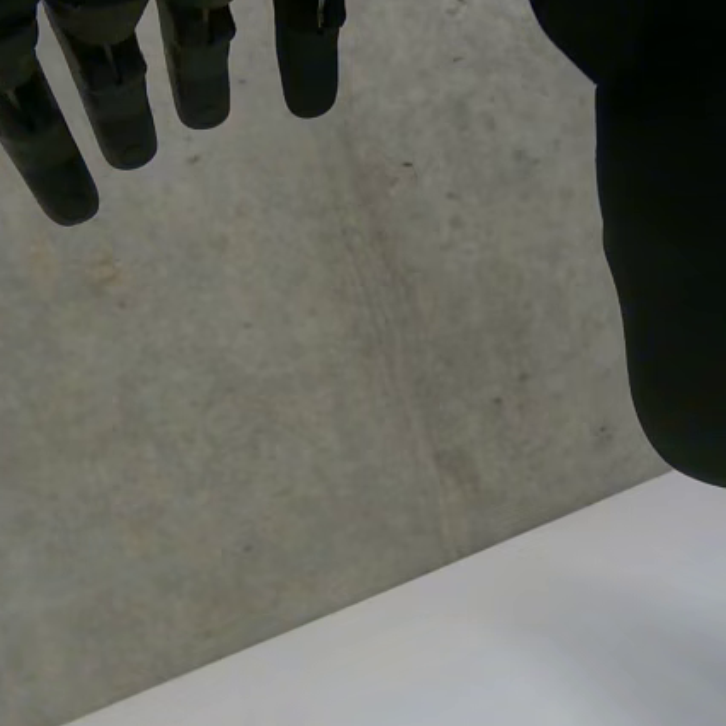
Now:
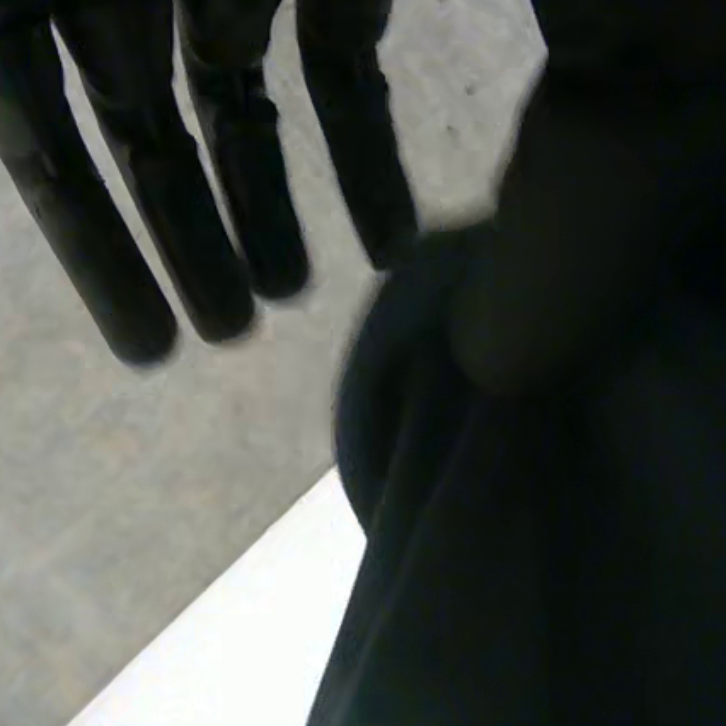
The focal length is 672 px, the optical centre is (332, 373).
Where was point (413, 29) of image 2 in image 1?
[499, 321]
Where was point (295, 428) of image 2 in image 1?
[285, 584]
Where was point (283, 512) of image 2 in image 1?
[246, 648]
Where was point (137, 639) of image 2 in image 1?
[82, 705]
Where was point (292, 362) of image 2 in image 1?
[305, 530]
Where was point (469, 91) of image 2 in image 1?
[524, 380]
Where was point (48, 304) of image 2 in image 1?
[145, 412]
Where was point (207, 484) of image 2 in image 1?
[197, 600]
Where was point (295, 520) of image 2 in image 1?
[254, 661]
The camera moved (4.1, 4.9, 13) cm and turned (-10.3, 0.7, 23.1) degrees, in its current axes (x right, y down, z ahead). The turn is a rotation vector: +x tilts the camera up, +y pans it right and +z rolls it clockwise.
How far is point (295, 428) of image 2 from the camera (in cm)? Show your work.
Match in image 1: (285, 584)
Lens distortion: small
Without the rotation = (285, 584) rotated by (10.3, -0.7, -23.1) degrees = (339, 463)
Parallax in x = 339 - 295 = 44 px
Pixels from centre = 339 - 332 = 7 px
Depth = (focal length × move right - pixels from centre × move ahead) / parallax = (672 × 4.1 - 7 × 13) / 44 = (2755.2 - 91) / 44 = 2664.2 / 44 = 60.5 cm
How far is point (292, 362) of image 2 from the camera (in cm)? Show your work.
Match in image 1: (305, 530)
Lens distortion: small
Without the rotation = (305, 530) rotated by (10.3, -0.7, -23.1) degrees = (336, 409)
Parallax in y = 409 - 362 = 47 px
Pixels from centre = 409 - 373 = 36 px
Depth = (focal length × move down - pixels from centre × move ahead) / parallax = (672 × 4.9 - 36 × 13) / 47 = (3292.8 - 468) / 47 = 2824.8 / 47 = 60.1 cm
